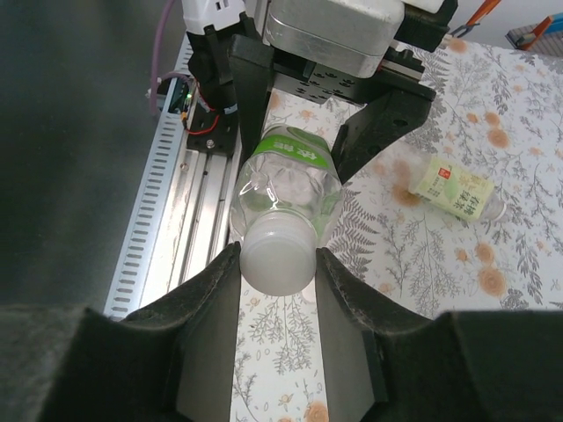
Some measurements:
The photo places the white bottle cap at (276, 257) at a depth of fourteen centimetres.
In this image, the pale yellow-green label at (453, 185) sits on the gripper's right.
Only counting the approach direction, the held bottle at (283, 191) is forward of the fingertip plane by four centimetres.
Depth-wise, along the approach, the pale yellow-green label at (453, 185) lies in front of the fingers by twenty-six centimetres.
